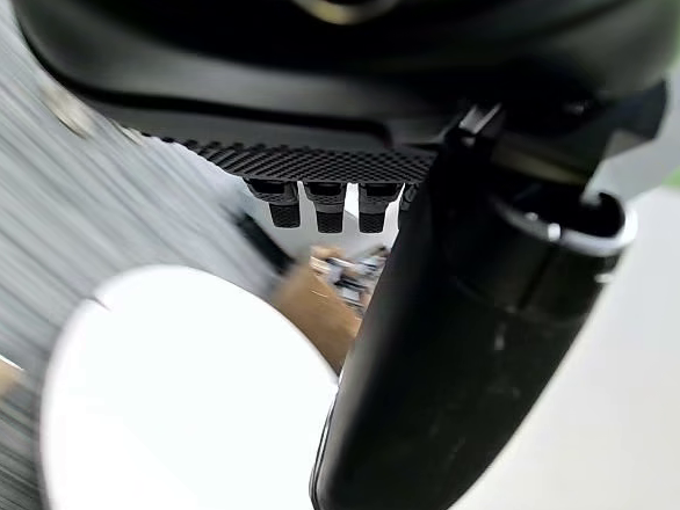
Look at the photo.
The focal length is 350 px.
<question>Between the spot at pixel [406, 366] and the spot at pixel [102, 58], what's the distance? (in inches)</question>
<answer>About 2.7 inches</answer>
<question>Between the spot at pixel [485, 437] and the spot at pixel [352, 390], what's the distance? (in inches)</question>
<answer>About 1.2 inches</answer>
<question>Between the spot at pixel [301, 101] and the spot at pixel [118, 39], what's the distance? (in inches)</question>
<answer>About 1.0 inches</answer>
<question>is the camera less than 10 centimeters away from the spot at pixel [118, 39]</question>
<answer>Yep</answer>
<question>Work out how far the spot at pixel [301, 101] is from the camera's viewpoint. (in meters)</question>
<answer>About 0.057 meters</answer>
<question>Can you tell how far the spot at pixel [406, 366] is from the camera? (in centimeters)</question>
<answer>About 6.5 centimeters</answer>
